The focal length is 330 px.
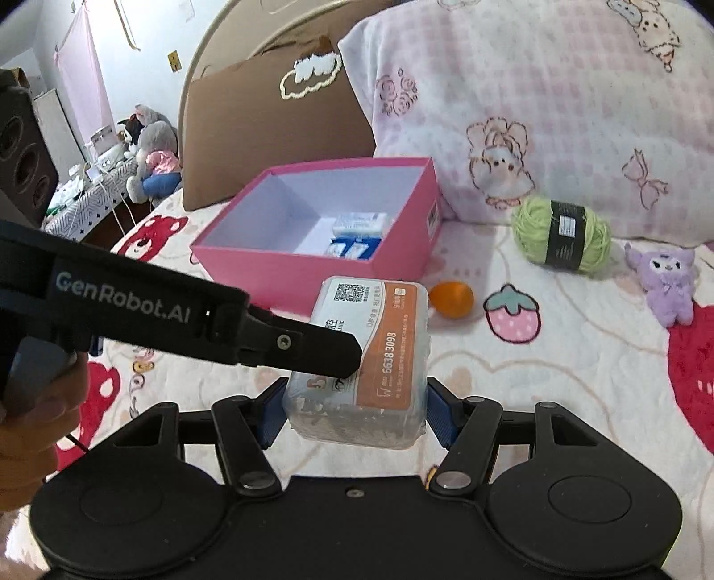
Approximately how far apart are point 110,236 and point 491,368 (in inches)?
58.55

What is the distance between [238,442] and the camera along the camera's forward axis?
0.239 feet

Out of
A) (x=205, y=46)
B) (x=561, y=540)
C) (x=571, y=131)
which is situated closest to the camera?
(x=561, y=540)

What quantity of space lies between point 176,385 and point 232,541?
0.41m

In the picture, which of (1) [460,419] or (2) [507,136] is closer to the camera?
(1) [460,419]

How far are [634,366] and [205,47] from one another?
1162 mm

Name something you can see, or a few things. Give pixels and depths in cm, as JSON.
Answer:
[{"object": "pink box", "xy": [321, 263], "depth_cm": 31.5}]

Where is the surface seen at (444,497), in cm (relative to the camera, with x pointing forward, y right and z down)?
(5.2, 1.7, 3.4)

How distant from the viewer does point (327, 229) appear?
0.53m

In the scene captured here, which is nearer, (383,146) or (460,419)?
(460,419)

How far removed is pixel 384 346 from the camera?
138 millimetres

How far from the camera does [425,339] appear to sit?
14.2 cm

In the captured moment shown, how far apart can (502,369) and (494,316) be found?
6.5 centimetres

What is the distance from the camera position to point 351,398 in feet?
0.41

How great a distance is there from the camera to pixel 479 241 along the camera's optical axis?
0.41 m

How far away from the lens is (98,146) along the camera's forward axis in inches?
44.38

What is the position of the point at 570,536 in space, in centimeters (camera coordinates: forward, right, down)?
(3.4, 3.4, 3.5)

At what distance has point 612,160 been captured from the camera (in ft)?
0.96
